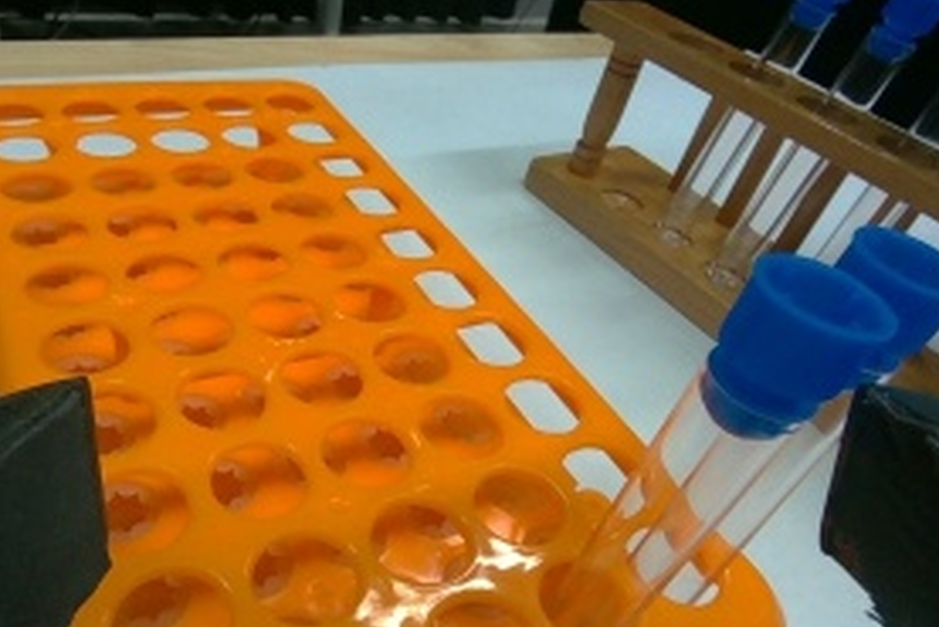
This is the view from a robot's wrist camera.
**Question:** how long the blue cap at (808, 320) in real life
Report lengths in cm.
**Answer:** 2.3

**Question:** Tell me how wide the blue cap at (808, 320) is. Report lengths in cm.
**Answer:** 1.5

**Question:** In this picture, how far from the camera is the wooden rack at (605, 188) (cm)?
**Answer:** 33.7

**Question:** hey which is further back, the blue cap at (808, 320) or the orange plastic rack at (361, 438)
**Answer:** orange plastic rack

